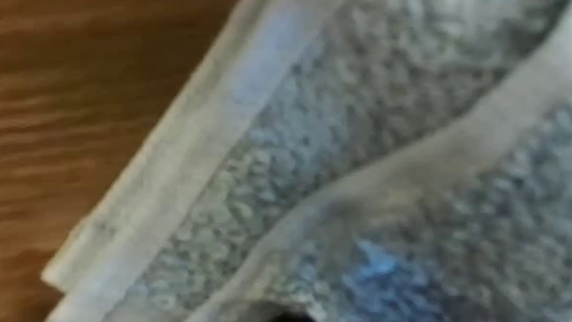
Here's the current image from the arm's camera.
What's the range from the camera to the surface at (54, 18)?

12.3 cm

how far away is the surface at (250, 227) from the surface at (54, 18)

4.9 cm

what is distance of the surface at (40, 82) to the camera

12.6 cm

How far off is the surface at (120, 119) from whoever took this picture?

12.9 cm

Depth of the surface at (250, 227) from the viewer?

13.3 cm

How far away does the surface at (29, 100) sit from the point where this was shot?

12.7 cm

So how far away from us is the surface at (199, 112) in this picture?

12.7 cm

